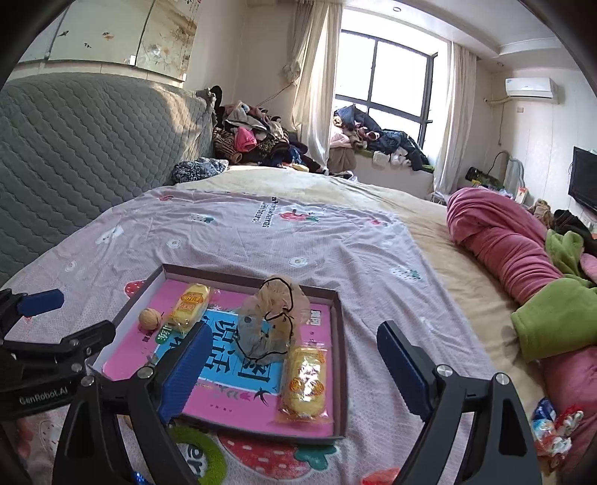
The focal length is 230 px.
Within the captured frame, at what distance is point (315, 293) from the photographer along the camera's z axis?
14.02 inches

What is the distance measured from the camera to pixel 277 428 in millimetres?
188

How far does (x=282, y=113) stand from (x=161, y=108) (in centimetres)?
159.5

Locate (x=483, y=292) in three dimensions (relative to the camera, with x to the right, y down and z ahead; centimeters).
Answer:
(49.1, 8.3, 44.9)

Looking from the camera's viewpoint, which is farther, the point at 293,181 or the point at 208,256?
the point at 293,181

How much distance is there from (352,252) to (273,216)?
27.1cm

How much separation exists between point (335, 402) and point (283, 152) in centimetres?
179.1

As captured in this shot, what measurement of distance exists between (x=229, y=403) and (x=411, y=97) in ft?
12.508

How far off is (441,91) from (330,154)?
1.970m

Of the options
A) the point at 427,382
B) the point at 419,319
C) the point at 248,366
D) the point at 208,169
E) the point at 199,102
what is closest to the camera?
the point at 427,382

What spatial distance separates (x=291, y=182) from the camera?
116.1 centimetres

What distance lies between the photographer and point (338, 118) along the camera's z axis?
2306 mm

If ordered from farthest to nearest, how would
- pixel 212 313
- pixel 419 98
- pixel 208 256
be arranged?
1. pixel 419 98
2. pixel 208 256
3. pixel 212 313

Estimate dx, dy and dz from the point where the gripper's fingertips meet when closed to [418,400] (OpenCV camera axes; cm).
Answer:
(4.3, 1.4, -6.6)

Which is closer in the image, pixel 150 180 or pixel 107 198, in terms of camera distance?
pixel 107 198

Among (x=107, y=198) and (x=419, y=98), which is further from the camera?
(x=419, y=98)

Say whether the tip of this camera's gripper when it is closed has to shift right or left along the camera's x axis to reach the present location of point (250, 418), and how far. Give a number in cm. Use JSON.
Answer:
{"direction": "left", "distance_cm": 4.9}

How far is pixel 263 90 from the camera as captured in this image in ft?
6.516

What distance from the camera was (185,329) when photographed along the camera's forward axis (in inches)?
10.65

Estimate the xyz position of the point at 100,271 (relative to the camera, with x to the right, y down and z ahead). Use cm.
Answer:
(-39.6, 2.0, 33.8)

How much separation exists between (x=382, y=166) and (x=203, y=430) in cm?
280.3

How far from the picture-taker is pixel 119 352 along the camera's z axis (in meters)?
0.219

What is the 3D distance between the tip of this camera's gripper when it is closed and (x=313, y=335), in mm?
189

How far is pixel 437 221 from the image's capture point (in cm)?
92.8

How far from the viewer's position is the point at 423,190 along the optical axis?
245.1 cm

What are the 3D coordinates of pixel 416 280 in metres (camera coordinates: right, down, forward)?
(0.260, 0.042, 0.450)

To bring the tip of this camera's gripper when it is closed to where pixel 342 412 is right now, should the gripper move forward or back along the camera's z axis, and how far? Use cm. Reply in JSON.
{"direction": "forward", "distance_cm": 6.2}
